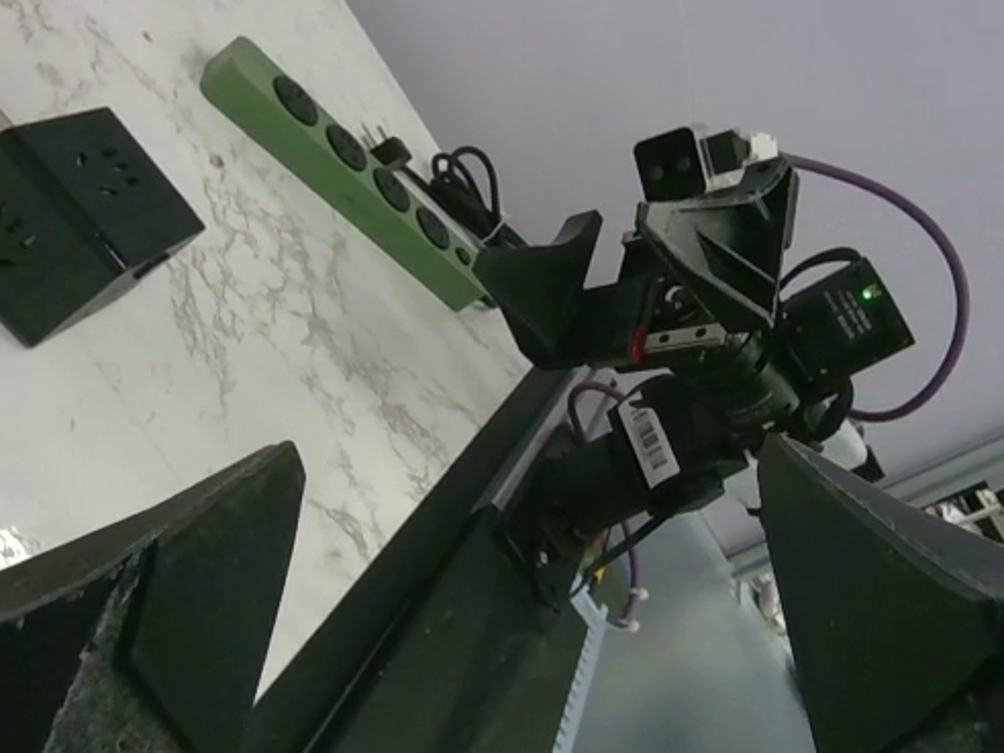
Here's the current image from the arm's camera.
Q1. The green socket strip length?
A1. about 9.7 inches

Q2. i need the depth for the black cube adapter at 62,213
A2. about 10.6 inches

